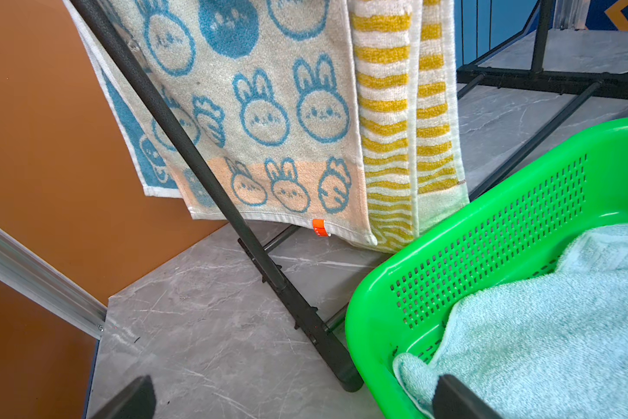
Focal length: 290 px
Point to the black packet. no black packet in this image
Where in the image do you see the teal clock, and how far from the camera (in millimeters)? not in this picture
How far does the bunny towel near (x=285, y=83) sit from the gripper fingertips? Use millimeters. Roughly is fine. 227 millimeters
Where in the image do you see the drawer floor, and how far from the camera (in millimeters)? not in view
